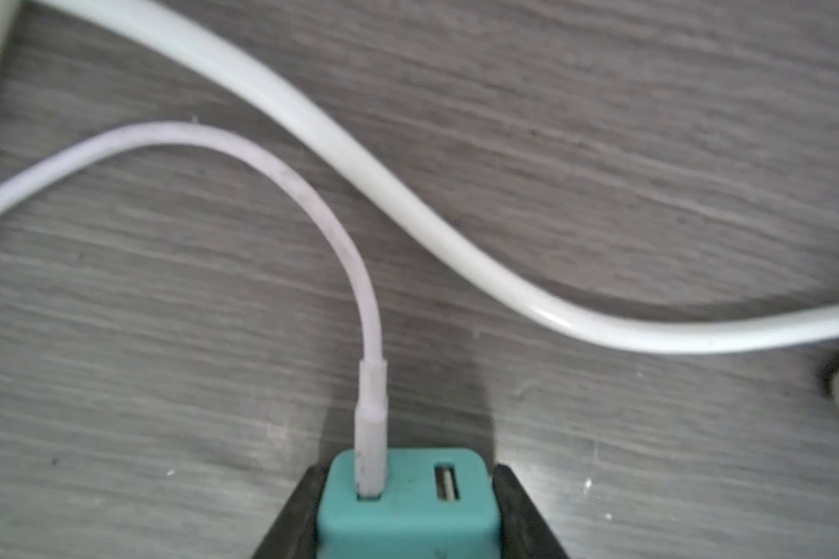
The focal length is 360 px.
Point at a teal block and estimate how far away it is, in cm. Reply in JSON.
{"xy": [409, 558], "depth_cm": 6.9}
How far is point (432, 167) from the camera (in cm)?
7.9
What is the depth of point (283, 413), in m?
0.091
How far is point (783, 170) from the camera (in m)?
0.081
